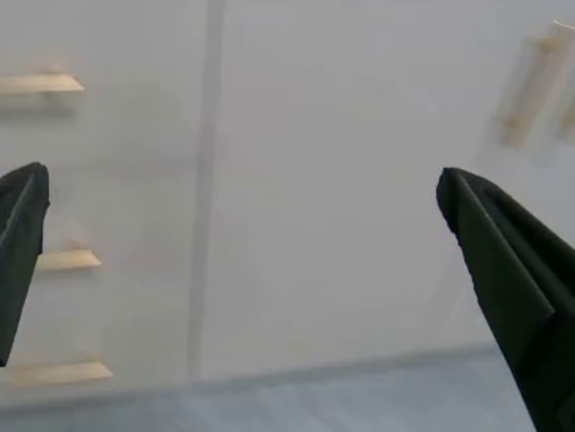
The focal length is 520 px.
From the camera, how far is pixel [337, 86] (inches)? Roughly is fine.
23 inches.
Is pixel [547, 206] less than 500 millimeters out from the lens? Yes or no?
No.
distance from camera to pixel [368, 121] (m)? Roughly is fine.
0.64 meters.
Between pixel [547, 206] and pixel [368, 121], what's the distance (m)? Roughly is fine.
0.40 meters.
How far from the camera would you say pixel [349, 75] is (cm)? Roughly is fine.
59 centimeters.
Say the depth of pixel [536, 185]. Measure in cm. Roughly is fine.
84 centimeters.
